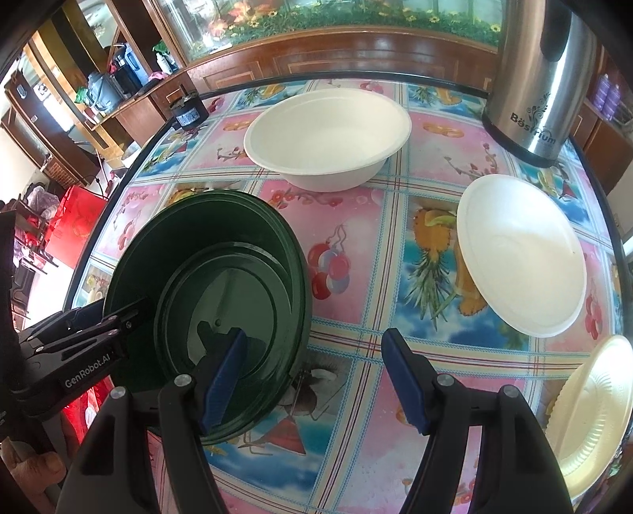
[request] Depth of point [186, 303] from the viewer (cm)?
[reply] 19.9cm.
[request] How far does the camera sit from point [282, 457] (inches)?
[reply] 5.4in.
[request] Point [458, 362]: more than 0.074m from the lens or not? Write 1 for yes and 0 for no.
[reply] 1
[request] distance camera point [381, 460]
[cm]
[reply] 12.4cm.
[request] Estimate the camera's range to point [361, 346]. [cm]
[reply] 16.0cm.
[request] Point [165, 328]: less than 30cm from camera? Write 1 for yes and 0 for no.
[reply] 1
